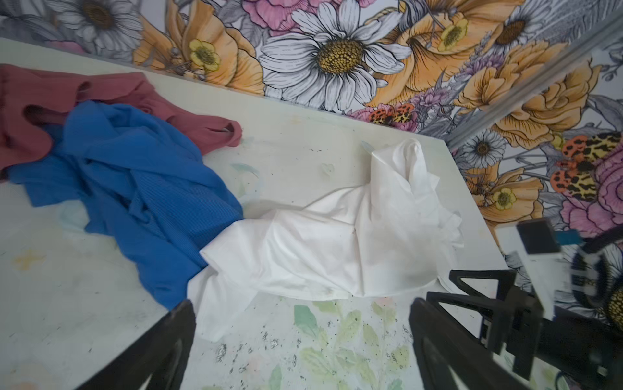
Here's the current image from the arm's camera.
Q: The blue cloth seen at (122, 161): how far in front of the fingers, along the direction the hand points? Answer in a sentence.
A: The fingertips would draw even with the blue cloth seen at (122, 161) after a forward move of 0.190 m.
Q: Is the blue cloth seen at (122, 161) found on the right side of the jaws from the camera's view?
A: no
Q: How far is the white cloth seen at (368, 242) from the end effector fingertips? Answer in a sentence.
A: Measured from the fingertips, the white cloth seen at (368, 242) is 0.351 m away.
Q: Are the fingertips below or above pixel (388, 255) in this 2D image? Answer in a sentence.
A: In the 2D image, the fingertips are below pixel (388, 255).
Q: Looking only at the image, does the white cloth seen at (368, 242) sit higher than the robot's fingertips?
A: Yes.
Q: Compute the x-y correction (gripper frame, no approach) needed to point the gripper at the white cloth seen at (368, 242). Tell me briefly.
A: It's 0.127 m to the right and 0.187 m down.
